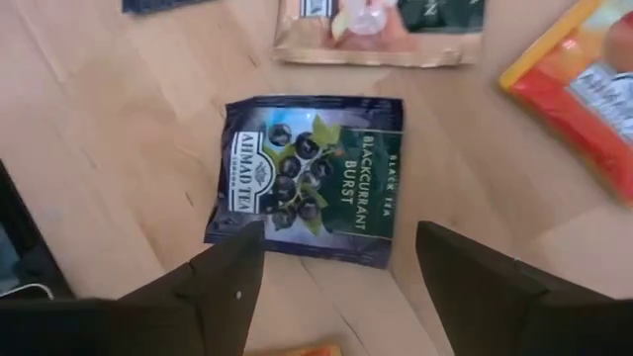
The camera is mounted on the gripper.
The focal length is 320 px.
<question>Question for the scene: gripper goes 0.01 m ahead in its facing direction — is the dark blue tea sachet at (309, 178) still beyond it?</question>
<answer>Yep</answer>
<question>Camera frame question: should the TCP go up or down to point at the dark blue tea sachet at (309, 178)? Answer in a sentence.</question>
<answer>To point straight at the dark blue tea sachet at (309, 178), the robot's hand shifts in its camera picture up.</answer>
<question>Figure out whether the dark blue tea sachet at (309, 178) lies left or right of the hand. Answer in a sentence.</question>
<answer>With the gripper as reference, the dark blue tea sachet at (309, 178) sits to the left.</answer>
